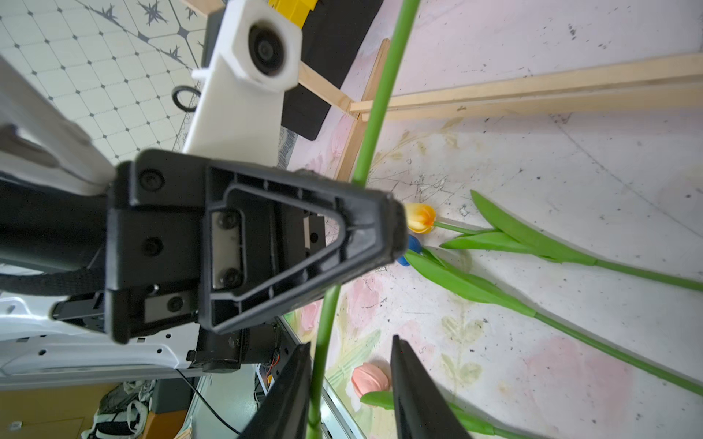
### How far do the fingertips need to slide left or right to match up with the yellow tulip in cm? Leave out the unit. Positive means right.
8.0

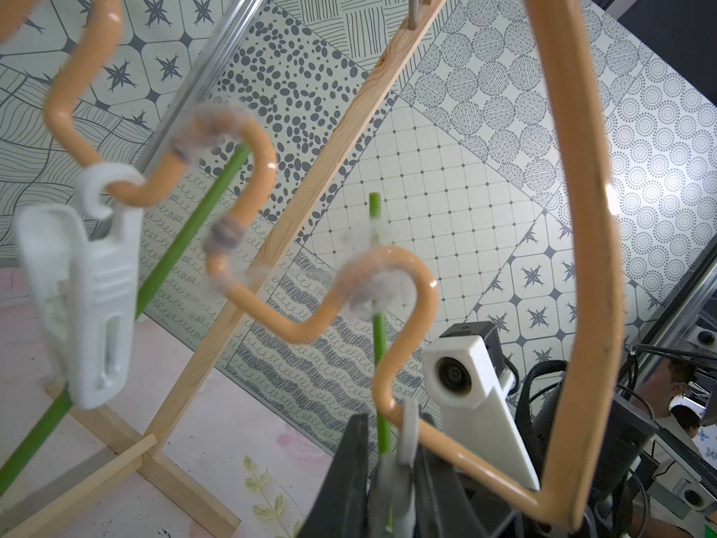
### How far do the fingertips need to slide left or right to match up with the soft green leaf at pixel (265,514) in cm? Leave out the unit. Use signs: + is right.
-16.3

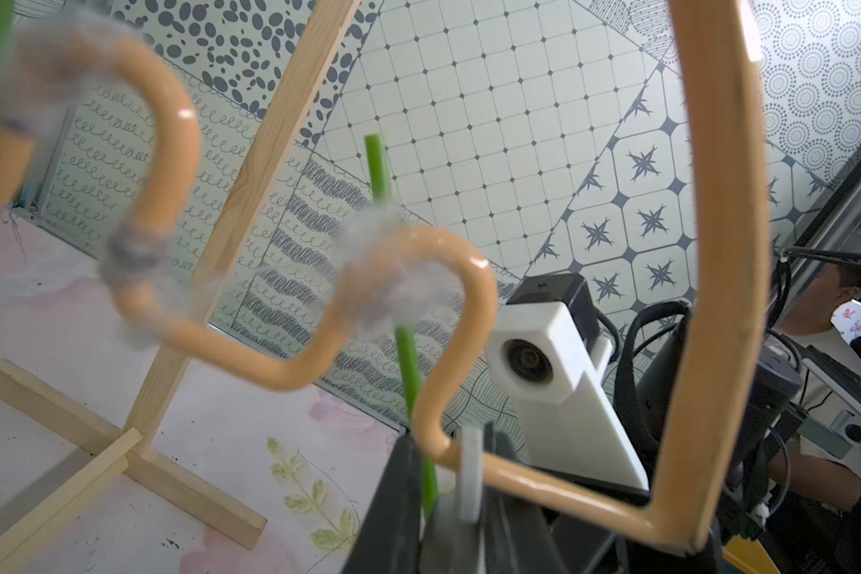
### How far do the fingertips need to slide left or right to match up with the soft green leaf at pixel (325,538) in cm? Leave out the unit. Use signs: + is right.
-12.5

